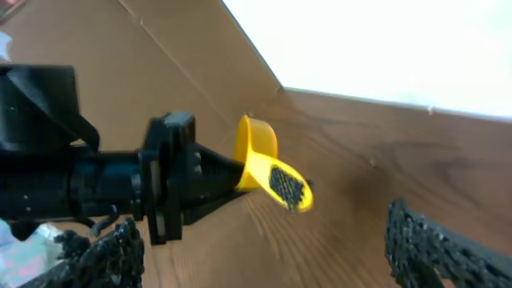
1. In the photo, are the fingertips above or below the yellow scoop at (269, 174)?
Below
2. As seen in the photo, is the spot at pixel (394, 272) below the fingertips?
Yep
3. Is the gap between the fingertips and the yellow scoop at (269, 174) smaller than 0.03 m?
Nope
